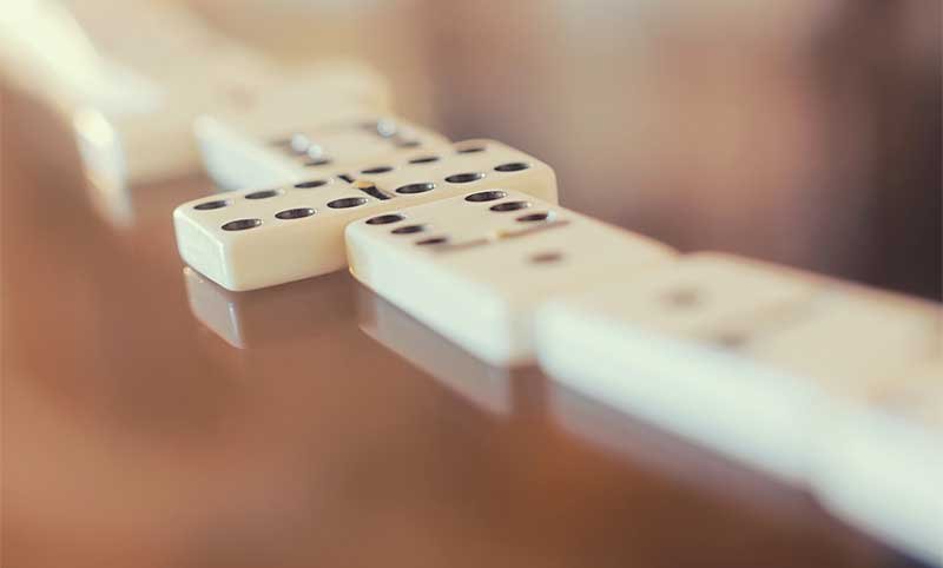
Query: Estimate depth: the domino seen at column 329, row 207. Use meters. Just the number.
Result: 0.249
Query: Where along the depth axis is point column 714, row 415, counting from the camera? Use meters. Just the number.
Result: 0.190
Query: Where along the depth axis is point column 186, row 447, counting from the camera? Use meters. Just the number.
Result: 0.204
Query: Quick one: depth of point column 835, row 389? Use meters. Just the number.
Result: 0.181
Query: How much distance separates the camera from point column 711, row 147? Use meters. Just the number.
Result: 0.301
